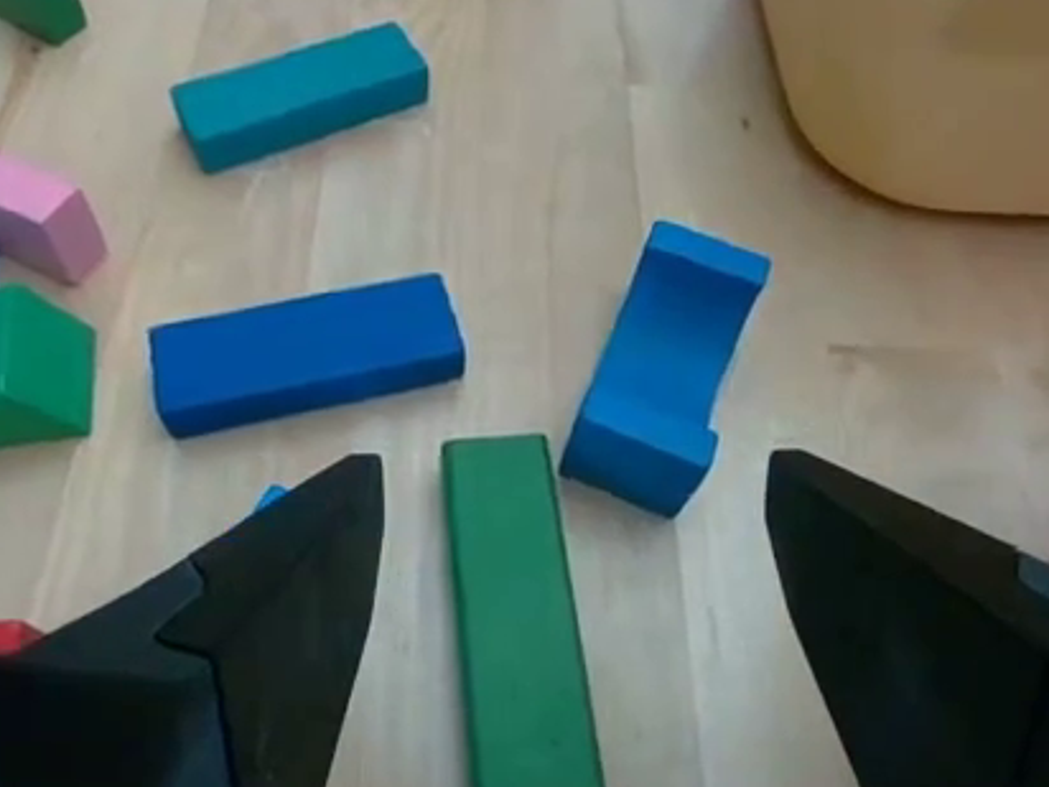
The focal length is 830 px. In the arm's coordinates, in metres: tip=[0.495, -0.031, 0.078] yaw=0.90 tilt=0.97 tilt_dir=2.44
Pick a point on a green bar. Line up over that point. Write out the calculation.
Green bar: at (515, 587)
Spot straight below the gripper: (531, 627)
Offset right in the image ≈ -0.003 m
Offset up in the image ≈ 0.009 m
Image right, in the arm's axes = (cos(yaw), sin(yaw)) = (cos(0.90), sin(0.90)) = (0.622, 0.783)
Image up, in the arm's axes = (-sin(yaw), cos(yaw)) = (-0.783, 0.622)
Move = offset right · image right + offset up · image up = -0.003 · (0.622, 0.783) + 0.009 · (-0.783, 0.622) = (-0.009, 0.003) m
Goal = tip + move = (0.495, -0.031) + (-0.009, 0.003) = (0.486, -0.028) m
Length of the move = √((-0.009)² + 0.003²) = 0.009 m
Already lined up (within 0.02 m)? 0.009 < 0.02, so yes
